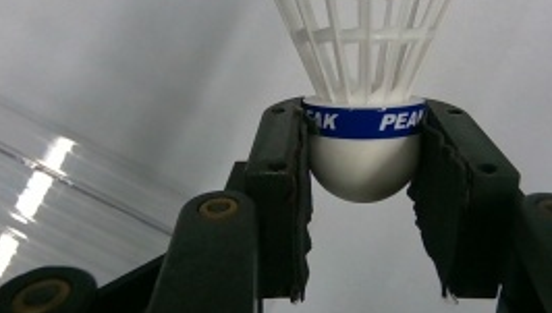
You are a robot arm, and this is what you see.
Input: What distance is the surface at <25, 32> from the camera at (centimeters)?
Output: ~25.6cm
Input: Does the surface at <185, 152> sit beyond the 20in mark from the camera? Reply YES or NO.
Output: NO
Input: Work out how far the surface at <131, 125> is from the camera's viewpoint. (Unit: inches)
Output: ~10.3in
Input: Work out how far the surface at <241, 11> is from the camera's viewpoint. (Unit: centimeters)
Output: ~25.6cm
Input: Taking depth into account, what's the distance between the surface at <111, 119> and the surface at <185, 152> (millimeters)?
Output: ~45mm
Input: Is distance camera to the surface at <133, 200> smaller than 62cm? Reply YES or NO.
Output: YES
